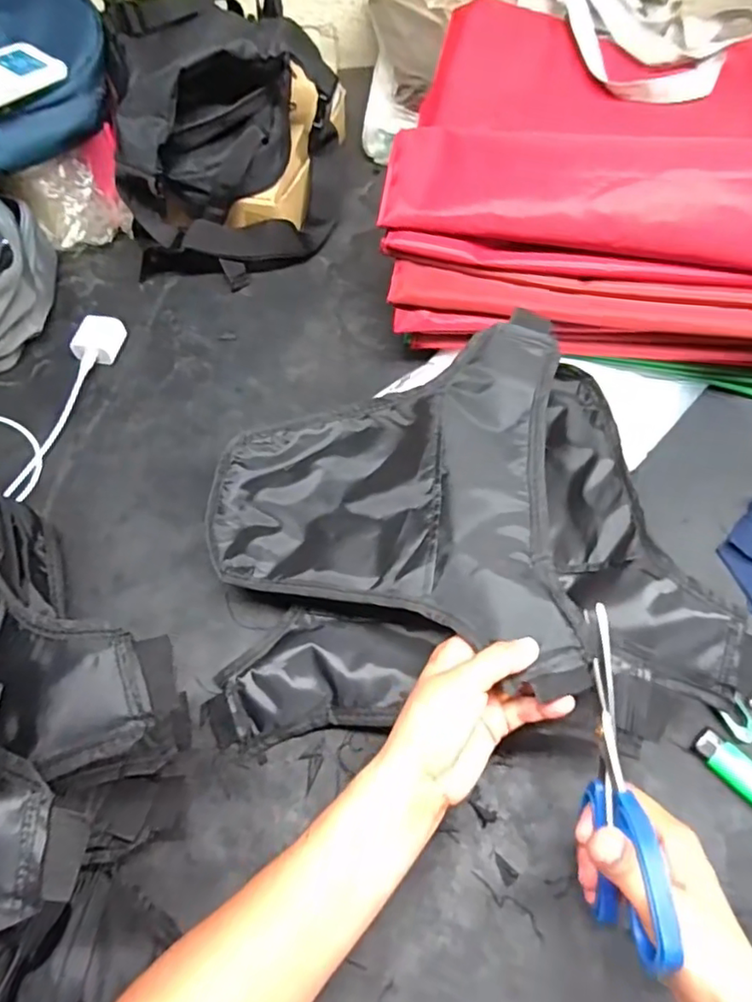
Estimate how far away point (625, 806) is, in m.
0.328
